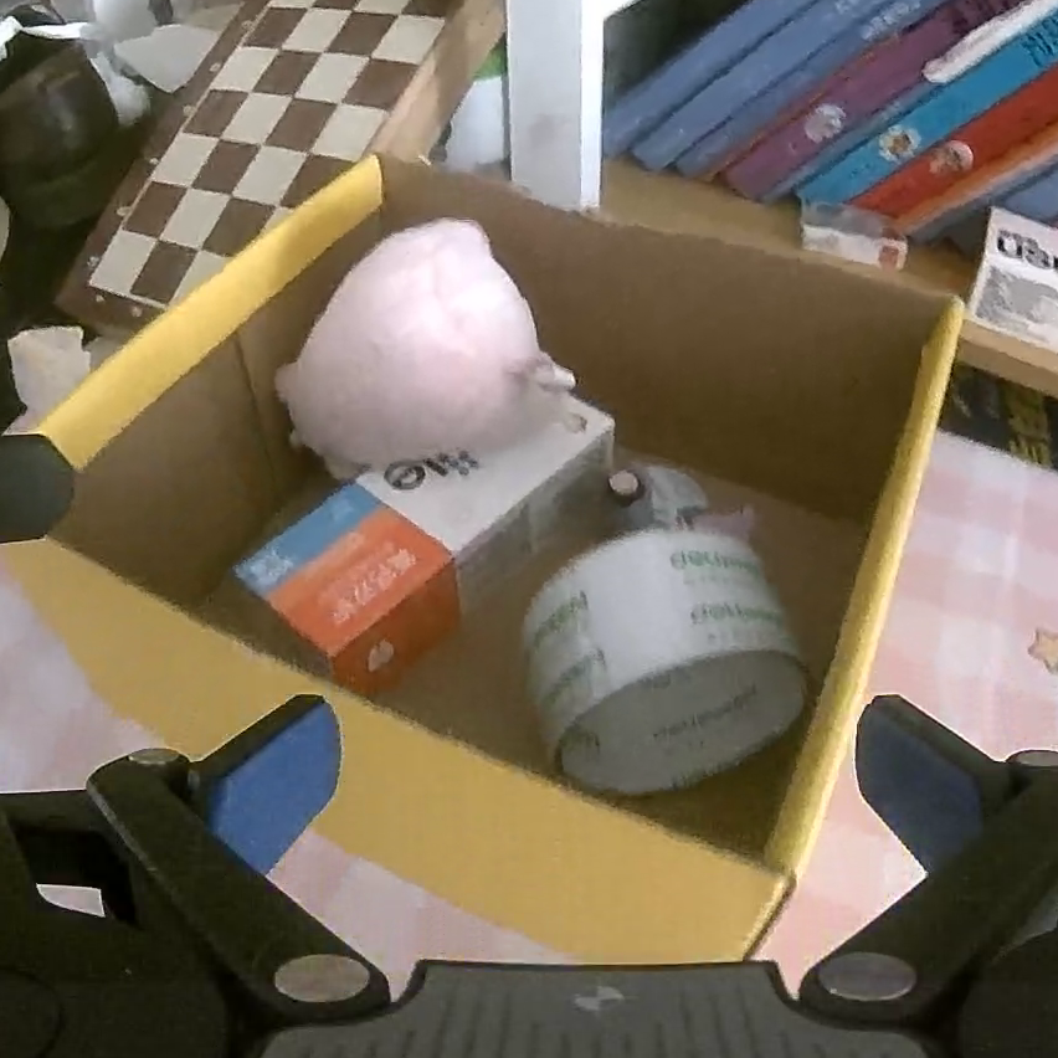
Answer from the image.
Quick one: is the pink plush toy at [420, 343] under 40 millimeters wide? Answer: no
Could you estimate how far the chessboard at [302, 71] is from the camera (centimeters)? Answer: about 43 centimeters
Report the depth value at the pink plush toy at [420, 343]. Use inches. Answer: about 11 inches
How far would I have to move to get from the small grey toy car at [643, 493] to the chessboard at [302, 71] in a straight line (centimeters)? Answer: about 29 centimeters
